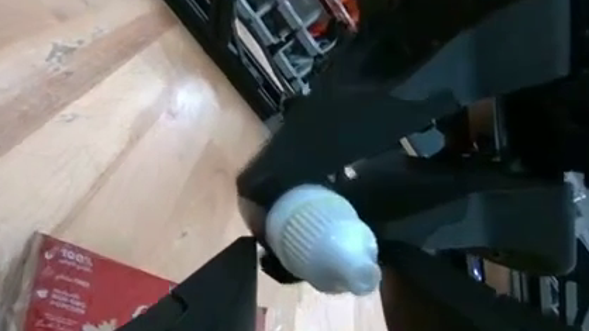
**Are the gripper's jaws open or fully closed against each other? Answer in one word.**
Open

**What is the longest dimension of the white cap at (321, 242)?**
approx. 24 mm

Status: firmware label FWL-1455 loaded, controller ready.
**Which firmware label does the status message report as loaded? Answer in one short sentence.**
The loaded firmware label is FWL-1455.

**Does the white cap at (321, 242) fit in 40 mm of space side to side?**
yes

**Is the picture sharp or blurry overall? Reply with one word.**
Blurry

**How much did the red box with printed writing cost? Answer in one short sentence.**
I can't tell its price from the photo.

